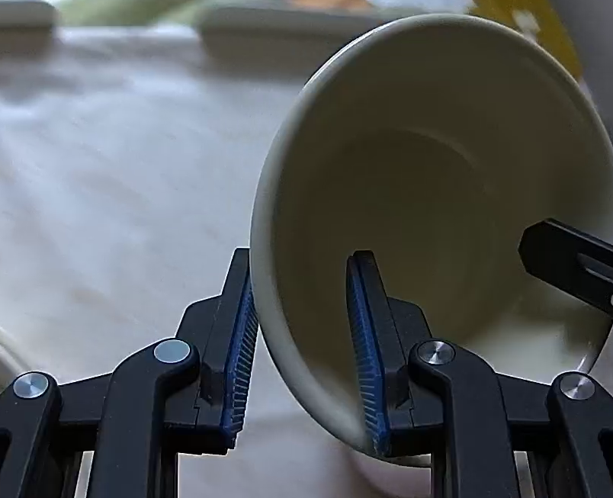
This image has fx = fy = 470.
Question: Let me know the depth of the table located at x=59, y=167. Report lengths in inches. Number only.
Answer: 11.4

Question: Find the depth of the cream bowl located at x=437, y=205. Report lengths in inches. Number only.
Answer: 6.3

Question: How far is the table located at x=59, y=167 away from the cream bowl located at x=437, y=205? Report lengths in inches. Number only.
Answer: 10.0

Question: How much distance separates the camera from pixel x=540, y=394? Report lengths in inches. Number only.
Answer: 3.1

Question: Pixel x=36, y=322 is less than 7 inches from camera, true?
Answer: No.

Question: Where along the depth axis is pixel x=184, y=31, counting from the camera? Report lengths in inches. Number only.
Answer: 13.0

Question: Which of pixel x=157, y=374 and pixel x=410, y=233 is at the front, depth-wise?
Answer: pixel x=157, y=374

